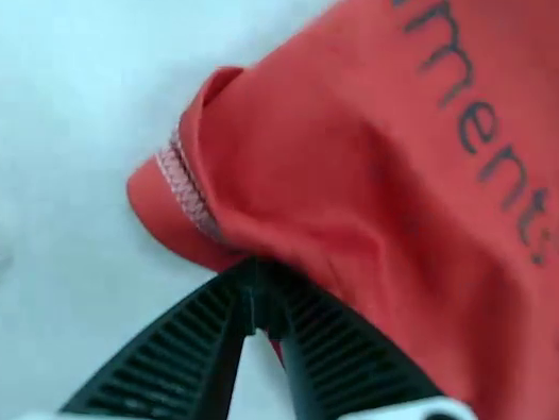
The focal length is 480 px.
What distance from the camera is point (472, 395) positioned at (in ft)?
0.498

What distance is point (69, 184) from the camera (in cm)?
13.6

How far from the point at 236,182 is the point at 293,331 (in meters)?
0.044

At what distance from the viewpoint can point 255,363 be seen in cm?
15.2

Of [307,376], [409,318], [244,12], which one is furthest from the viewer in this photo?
[409,318]

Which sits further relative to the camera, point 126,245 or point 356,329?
point 126,245

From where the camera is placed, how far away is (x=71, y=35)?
123 millimetres

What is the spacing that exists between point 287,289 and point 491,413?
0.086 m

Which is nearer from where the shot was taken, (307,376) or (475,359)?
(307,376)

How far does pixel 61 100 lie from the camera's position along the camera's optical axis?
128mm

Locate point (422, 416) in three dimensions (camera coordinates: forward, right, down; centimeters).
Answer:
(7.6, 2.3, 3.3)

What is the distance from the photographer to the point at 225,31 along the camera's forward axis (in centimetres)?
12.0

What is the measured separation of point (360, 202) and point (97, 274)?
8.1 cm

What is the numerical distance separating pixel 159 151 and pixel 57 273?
0.052m

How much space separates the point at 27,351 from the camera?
0.157 meters

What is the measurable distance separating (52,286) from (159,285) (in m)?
0.033

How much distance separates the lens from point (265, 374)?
154 millimetres

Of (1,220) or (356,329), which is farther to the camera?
(1,220)

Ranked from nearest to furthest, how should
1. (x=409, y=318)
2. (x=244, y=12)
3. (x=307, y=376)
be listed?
(x=307, y=376), (x=244, y=12), (x=409, y=318)

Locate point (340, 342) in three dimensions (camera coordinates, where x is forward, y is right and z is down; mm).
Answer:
(97, 12, 27)

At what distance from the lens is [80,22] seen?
12.2 cm

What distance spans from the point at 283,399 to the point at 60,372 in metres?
0.073

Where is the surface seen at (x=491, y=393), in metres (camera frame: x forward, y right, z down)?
(0.150, 0.066, 0.057)
